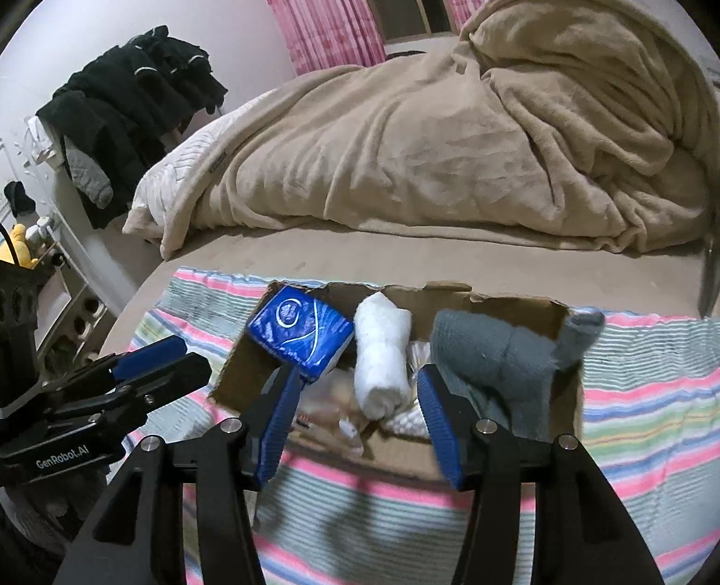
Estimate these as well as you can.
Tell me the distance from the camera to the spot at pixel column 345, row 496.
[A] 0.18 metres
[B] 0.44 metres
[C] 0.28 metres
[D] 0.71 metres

A

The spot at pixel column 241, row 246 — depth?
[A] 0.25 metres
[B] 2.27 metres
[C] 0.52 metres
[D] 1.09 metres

C

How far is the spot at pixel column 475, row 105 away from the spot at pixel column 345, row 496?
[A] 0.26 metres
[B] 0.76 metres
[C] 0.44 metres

C

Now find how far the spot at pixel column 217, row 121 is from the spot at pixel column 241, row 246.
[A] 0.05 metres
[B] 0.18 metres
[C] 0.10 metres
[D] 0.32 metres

D

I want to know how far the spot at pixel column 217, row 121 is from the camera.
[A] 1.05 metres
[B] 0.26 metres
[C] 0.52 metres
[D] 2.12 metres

C

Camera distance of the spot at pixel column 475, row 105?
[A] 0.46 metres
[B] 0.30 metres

B

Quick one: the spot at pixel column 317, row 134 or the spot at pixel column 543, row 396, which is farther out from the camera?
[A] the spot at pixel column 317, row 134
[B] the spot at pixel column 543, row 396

A

